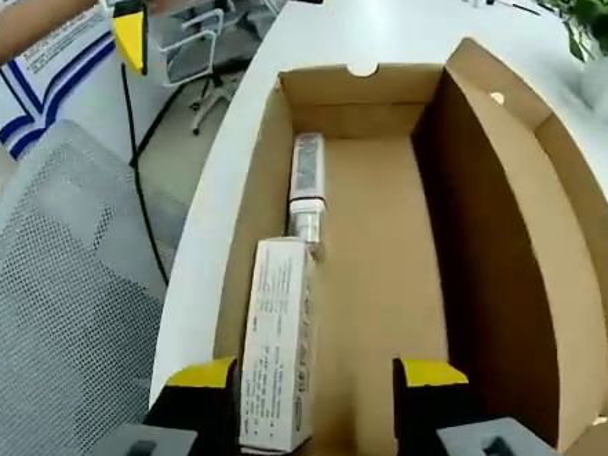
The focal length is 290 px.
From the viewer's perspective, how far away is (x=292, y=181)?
236 mm

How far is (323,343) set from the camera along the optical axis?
19.0 cm

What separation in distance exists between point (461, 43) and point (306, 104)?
0.157 m

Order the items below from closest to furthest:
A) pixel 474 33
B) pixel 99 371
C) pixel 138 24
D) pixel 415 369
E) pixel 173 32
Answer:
pixel 415 369
pixel 138 24
pixel 99 371
pixel 474 33
pixel 173 32

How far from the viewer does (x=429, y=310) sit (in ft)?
0.618

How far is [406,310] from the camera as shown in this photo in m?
0.192

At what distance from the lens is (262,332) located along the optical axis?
140 millimetres

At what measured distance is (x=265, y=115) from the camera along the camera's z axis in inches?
7.94

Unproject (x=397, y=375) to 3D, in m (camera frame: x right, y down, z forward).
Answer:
(0.033, 0.052, 0.090)

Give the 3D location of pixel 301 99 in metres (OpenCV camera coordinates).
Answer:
(-0.003, -0.120, 0.254)

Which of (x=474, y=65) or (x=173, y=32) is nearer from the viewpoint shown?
(x=474, y=65)

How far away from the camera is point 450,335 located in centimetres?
17.6

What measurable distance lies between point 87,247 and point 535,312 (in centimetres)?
32.0

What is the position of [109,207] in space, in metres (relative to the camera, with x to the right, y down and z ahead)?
(-0.176, -0.019, 0.220)

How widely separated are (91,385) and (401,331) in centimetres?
27.3

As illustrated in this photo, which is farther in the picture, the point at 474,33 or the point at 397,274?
the point at 474,33

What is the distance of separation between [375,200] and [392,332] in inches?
4.52

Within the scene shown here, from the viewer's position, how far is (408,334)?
7.19 inches

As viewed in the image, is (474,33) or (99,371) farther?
(474,33)

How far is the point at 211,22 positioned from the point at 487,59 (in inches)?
87.00

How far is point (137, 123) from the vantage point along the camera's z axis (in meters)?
1.661

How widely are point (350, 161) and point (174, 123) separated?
75.97 inches

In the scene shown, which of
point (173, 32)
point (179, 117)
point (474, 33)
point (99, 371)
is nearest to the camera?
point (99, 371)
